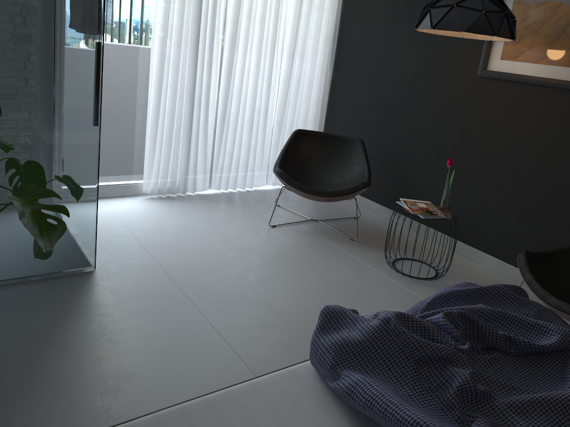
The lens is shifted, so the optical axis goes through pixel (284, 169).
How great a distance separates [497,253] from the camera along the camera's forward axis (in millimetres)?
3500

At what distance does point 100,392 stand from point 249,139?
2860 mm

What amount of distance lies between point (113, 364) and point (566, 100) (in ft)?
9.70

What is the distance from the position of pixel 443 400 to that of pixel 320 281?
1.79 meters

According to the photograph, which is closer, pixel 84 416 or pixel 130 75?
pixel 84 416

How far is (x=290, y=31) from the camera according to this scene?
4471 mm

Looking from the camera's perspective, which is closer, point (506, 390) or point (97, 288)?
point (506, 390)

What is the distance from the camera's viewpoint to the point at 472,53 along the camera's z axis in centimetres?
360

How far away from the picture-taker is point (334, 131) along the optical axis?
4863 mm

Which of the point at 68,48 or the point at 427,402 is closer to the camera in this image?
the point at 427,402

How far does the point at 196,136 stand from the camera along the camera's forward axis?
4.19m

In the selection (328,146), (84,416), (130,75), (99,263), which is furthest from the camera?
(328,146)

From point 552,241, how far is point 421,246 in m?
0.94

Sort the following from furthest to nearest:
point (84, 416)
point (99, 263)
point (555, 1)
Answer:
point (555, 1) → point (99, 263) → point (84, 416)

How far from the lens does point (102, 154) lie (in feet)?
12.8

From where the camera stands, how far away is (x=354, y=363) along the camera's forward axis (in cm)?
138

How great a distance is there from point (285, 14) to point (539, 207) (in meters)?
2.59

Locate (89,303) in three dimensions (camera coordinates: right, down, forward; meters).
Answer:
(-0.99, 0.67, 2.48)

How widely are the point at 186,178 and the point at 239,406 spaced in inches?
120

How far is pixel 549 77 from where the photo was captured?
3.15m

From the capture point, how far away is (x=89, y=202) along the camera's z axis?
2.69 meters

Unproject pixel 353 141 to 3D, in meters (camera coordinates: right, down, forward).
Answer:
(0.58, -0.24, 4.18)

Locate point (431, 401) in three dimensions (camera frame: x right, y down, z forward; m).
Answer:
(0.38, 0.60, 1.27)
